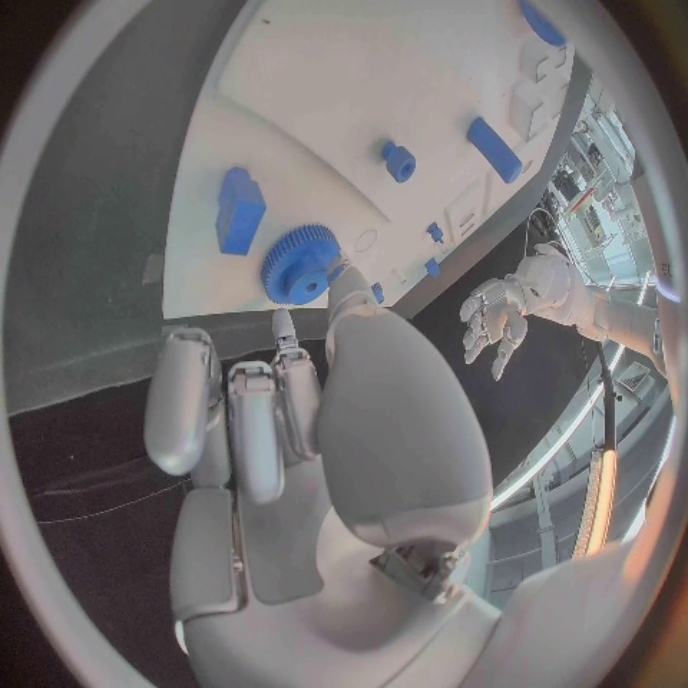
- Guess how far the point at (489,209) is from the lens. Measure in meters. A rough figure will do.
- 0.21 m
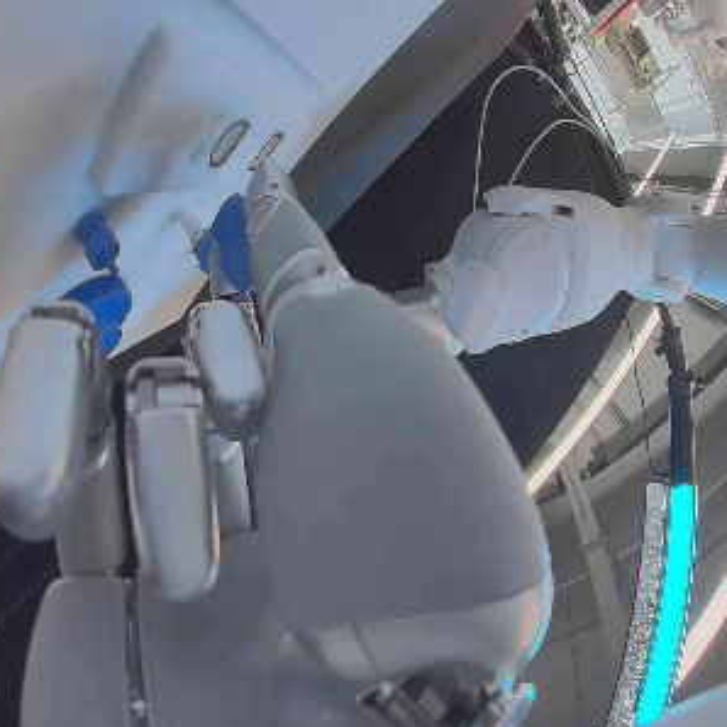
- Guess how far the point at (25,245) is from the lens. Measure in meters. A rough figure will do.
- 0.07 m
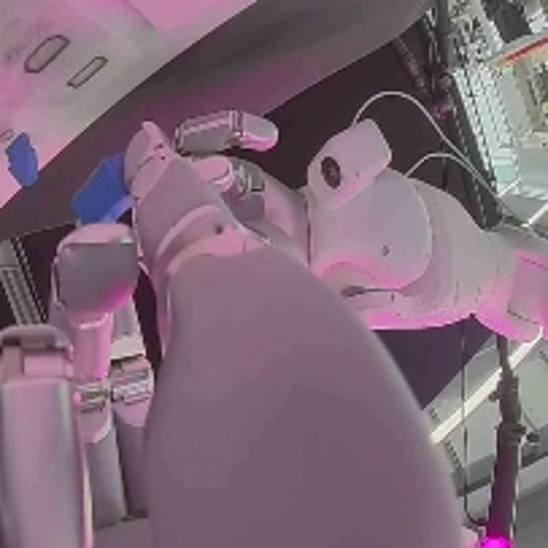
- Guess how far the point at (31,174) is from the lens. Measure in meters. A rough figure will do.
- 0.20 m
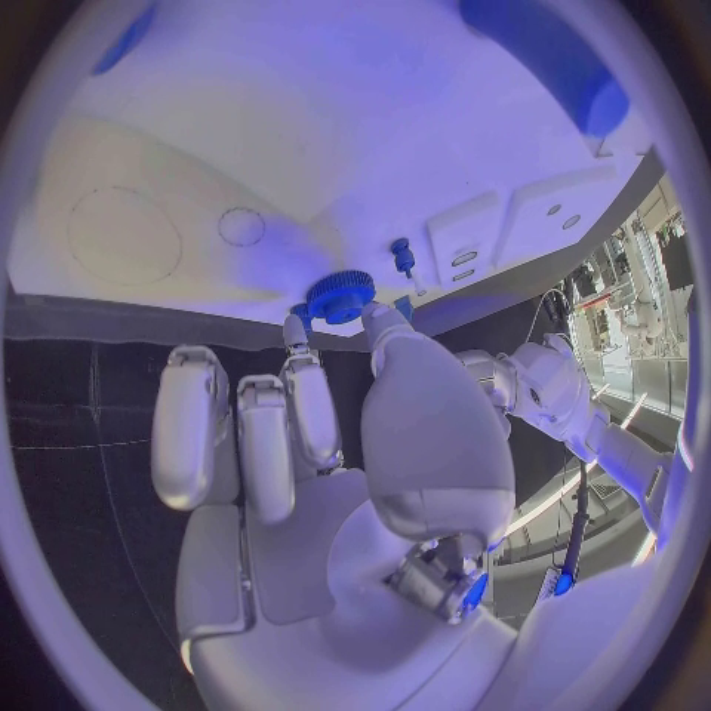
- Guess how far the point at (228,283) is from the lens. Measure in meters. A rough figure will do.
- 0.12 m
